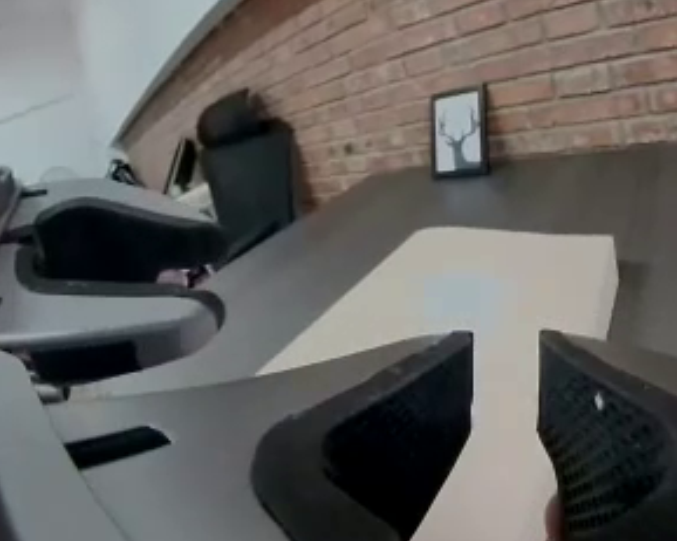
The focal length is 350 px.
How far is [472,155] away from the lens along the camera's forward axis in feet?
2.239

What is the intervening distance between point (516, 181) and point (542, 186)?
2.67 inches

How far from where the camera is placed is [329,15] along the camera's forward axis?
33.12 inches

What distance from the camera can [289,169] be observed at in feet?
4.175

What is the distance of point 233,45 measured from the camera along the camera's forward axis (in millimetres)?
1275

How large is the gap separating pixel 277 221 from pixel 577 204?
1074 mm

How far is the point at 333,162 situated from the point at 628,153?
2.991 feet

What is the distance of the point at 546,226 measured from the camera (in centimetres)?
41.8

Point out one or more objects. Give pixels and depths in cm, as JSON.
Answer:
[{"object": "folder", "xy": [457, 270], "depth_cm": 34.2}]

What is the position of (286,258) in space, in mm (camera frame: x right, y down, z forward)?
(-99, -21, 735)

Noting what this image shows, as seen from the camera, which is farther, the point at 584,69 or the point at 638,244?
the point at 584,69

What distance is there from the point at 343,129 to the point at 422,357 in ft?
3.452

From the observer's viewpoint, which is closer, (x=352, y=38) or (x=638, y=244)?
(x=638, y=244)

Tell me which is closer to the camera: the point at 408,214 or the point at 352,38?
the point at 408,214

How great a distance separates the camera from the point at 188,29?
122.1 cm

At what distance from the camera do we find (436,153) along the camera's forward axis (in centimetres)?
75.6

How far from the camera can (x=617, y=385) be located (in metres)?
0.063

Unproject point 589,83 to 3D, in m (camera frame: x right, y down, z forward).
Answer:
(0.435, -0.330, 0.461)
